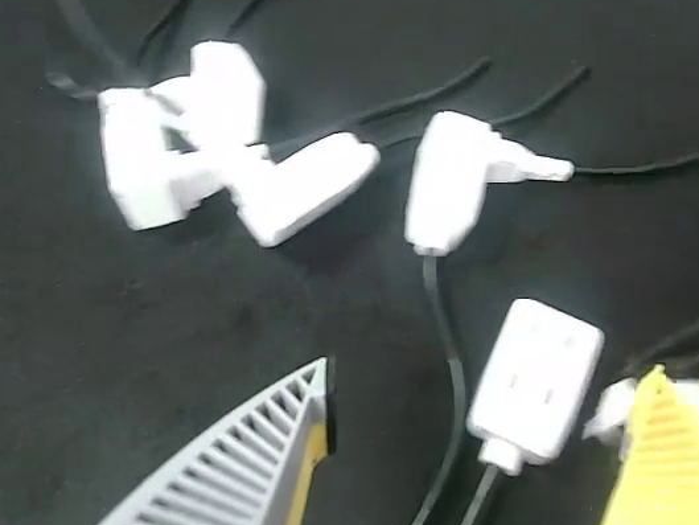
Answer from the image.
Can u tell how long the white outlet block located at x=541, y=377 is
Roughly 5.6 cm.
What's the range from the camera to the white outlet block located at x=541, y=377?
It's roughly 19.8 cm from the lens.
